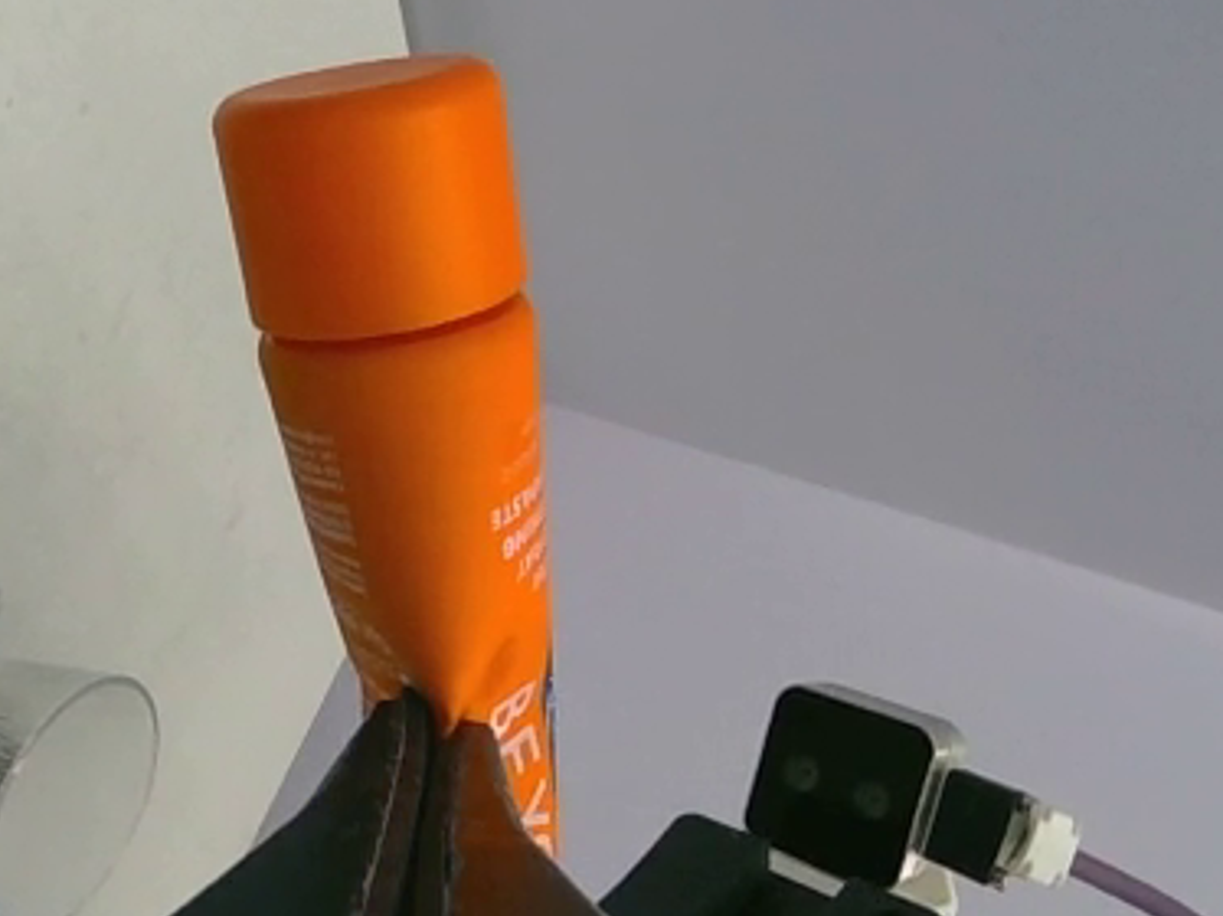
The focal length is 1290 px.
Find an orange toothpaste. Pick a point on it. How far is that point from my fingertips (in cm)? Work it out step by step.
Where the fingertips would meet: pixel (430, 732), depth ≈ 14.9 cm
Orange toothpaste: pixel (367, 175), depth ≈ 11.5 cm
Forward = object depth - fingertip depth = 11.5 - 14.9 = -3.4 cm
Right of the fingertips ≈ -0.5 cm
Down from the fingertips ≈ -5.4 cm
Total distance = sqrt(forward^2 + right^2 + down^2) = sqrt((-3.4)^2 + (-0.5)^2 + (-5.4)^2) = 6.4 cm
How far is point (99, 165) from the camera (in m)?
0.473
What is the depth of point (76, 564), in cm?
54.3
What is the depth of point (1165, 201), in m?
0.597
